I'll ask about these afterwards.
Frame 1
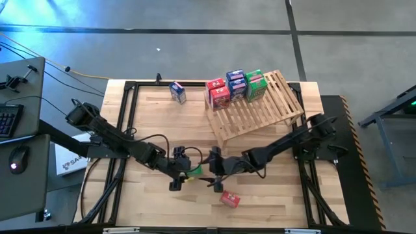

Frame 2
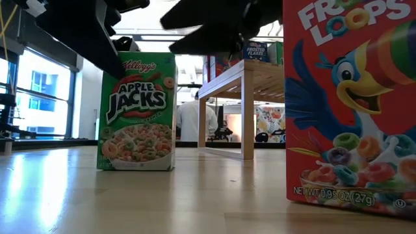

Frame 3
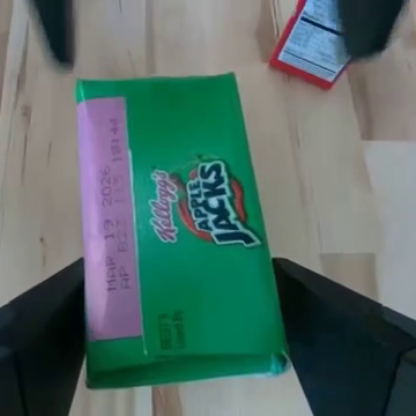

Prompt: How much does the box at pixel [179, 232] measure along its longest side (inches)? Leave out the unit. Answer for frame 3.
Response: 2.7

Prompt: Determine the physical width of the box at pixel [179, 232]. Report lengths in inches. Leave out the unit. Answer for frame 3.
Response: 1.6

